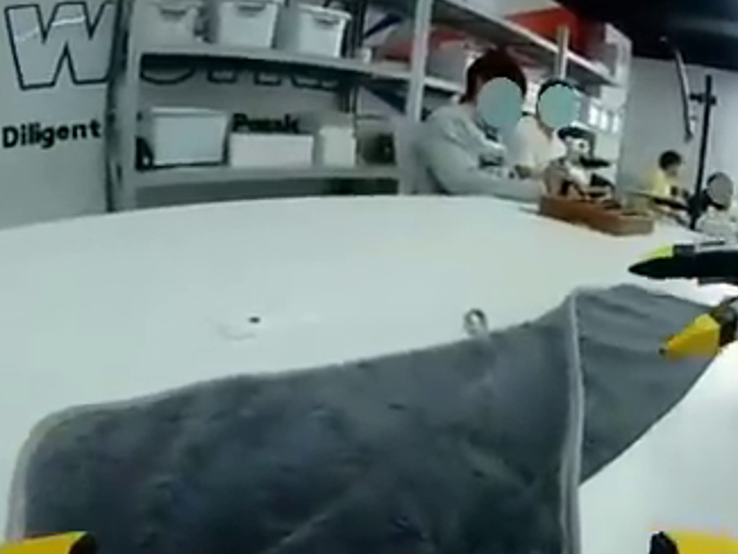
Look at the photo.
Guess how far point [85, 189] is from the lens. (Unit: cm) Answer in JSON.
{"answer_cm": 215}
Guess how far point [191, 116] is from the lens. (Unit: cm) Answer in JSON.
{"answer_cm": 207}
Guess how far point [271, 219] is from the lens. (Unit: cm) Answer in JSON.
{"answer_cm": 81}
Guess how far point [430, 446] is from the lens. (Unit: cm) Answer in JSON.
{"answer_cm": 25}
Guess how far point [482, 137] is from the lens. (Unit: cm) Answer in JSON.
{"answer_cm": 166}
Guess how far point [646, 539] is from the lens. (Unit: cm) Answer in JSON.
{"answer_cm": 18}
